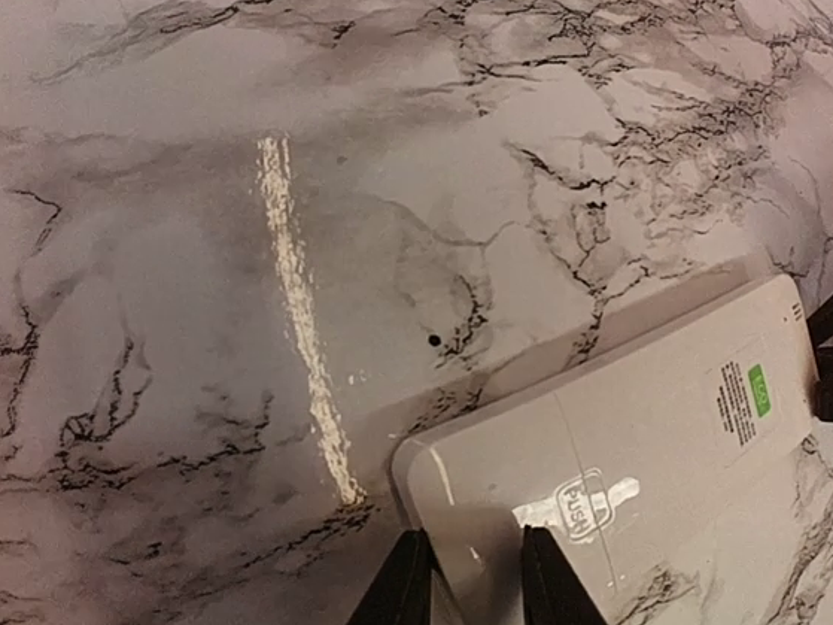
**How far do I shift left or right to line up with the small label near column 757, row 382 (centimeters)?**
Just about 8.2 cm to the right.

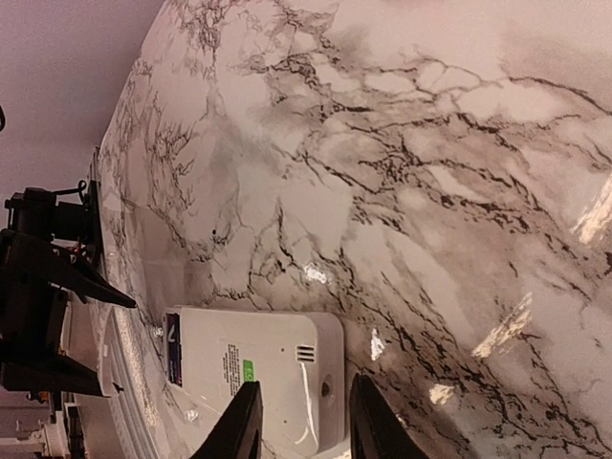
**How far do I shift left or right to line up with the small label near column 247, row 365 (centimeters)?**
Just about 2.3 cm to the left.

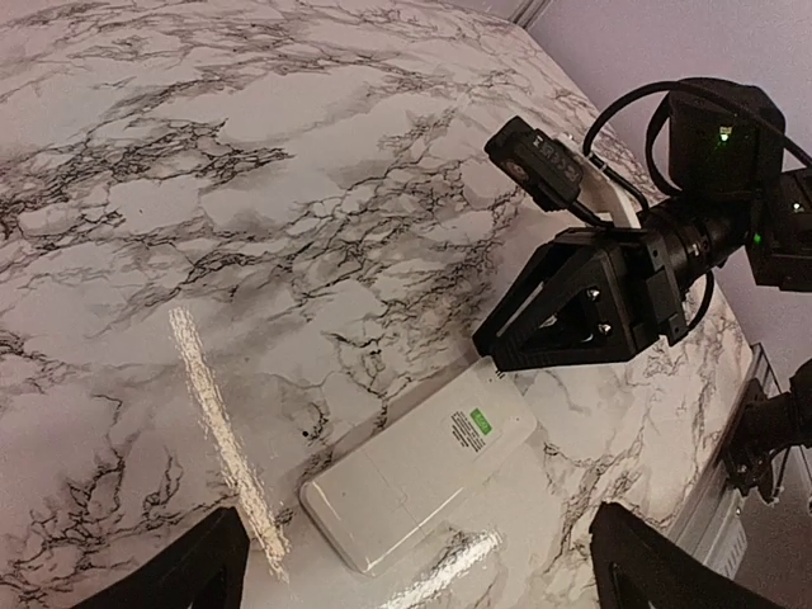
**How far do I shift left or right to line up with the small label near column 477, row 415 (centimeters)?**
Just about 3.3 cm to the right.

